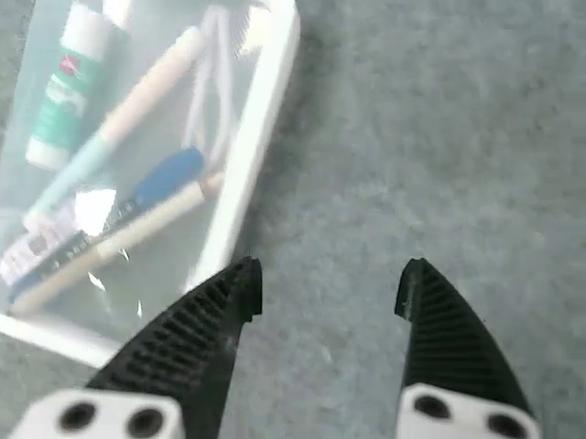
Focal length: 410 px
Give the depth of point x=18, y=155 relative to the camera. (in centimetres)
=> about 22.9 centimeters
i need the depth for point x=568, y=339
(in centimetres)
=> about 21.9 centimeters
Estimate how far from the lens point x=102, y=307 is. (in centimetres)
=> about 23.6 centimeters
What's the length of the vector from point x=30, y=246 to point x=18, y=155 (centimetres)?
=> about 5.1 centimeters
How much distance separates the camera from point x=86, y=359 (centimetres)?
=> about 23.7 centimeters
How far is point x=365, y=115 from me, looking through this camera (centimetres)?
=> about 21.3 centimeters
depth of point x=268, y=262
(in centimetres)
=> about 22.6 centimeters
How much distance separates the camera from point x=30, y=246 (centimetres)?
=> about 23.5 centimeters
